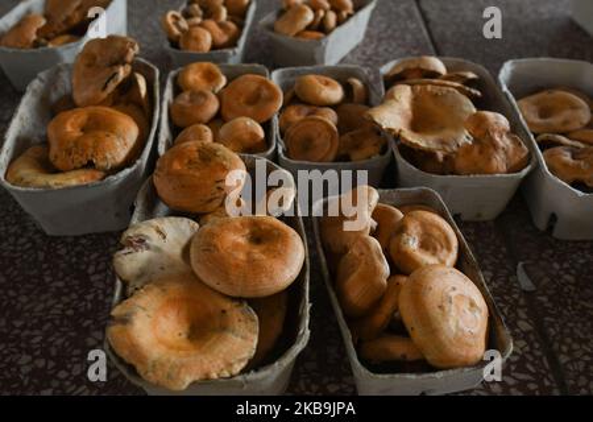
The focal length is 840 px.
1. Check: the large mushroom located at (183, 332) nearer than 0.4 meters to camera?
no
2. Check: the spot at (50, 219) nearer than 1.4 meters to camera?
yes
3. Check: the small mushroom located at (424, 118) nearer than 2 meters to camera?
yes
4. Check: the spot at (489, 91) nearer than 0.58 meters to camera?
no
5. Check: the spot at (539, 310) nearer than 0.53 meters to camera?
no
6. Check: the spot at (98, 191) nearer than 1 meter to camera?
yes
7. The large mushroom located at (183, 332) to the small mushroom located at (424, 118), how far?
0.332 meters
